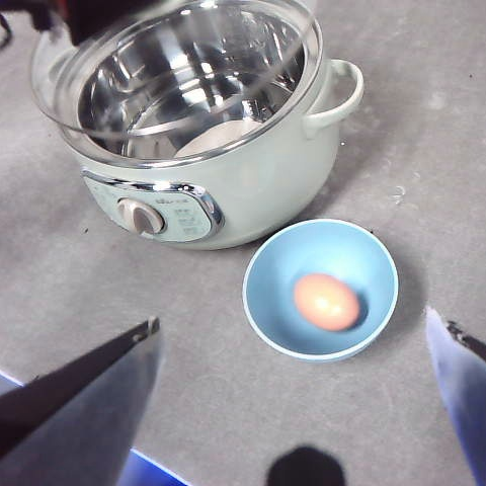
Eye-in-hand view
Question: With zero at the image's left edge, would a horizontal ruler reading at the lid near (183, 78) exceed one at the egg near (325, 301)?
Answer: No

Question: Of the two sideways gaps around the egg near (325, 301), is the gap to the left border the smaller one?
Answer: No

